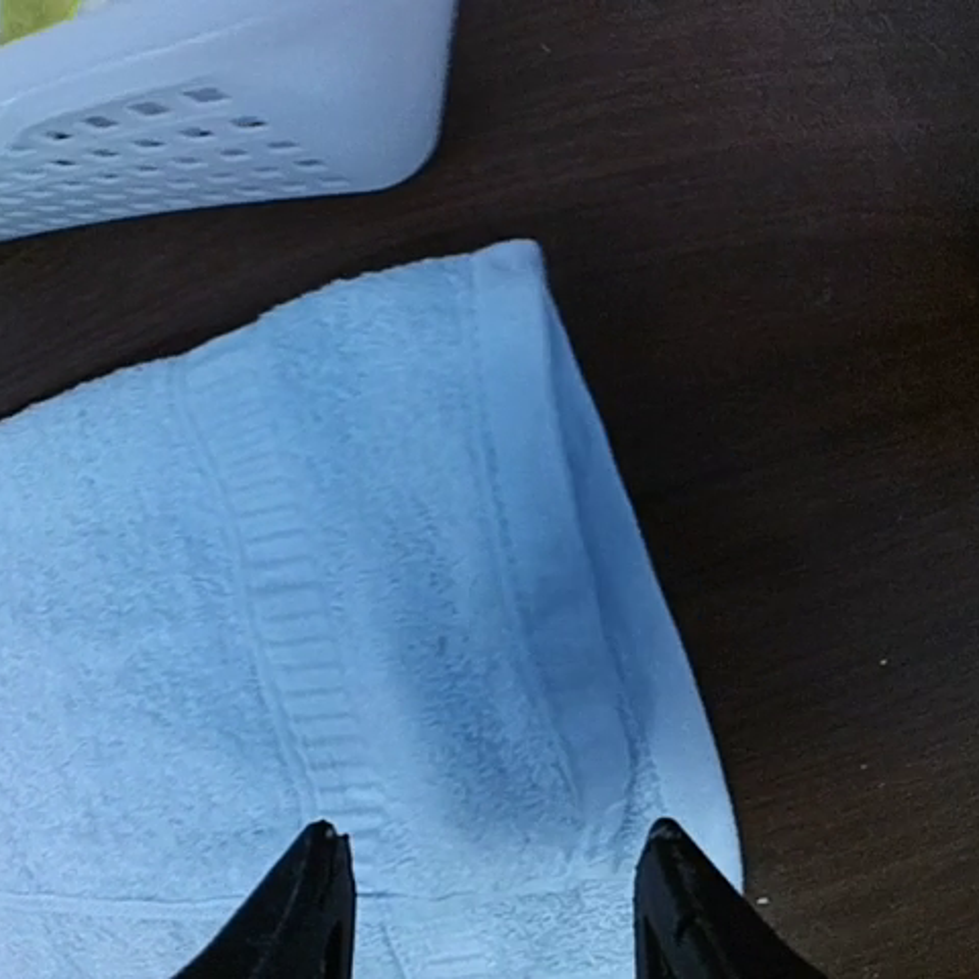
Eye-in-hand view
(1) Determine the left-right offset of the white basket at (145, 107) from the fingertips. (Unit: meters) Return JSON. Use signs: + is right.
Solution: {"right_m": -0.053}
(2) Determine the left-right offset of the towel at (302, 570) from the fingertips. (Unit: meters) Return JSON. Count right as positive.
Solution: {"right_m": -0.041}
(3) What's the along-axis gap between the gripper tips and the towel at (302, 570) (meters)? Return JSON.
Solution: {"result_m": 0.065}
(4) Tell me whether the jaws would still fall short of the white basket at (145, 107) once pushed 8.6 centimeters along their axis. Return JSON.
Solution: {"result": false}
